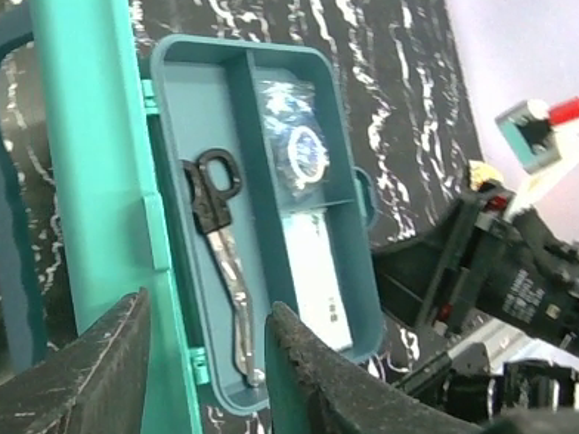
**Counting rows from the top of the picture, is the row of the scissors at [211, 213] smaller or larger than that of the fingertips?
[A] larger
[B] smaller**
[B] smaller

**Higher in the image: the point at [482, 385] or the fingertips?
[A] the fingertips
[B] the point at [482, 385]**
[A] the fingertips

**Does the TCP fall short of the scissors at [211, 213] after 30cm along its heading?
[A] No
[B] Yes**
[A] No

